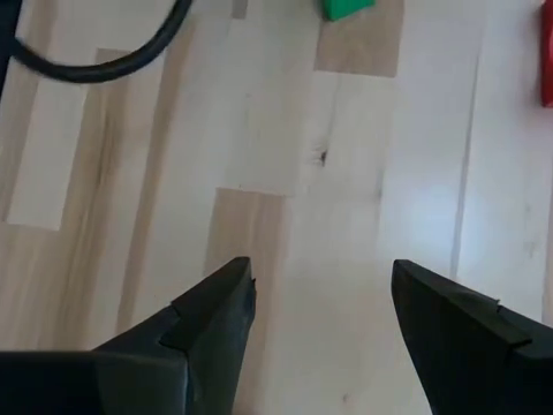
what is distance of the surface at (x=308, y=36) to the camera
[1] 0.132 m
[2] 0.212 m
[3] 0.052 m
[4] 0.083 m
[2]

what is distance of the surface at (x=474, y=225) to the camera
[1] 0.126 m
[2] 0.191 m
[2]

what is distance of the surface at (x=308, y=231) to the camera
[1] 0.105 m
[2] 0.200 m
[2]

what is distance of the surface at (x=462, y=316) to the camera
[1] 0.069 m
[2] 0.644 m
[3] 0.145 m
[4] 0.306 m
[1]

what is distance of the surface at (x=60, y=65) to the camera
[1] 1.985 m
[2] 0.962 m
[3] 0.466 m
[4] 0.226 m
[4]

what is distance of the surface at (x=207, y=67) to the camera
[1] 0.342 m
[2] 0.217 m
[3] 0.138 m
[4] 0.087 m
[2]

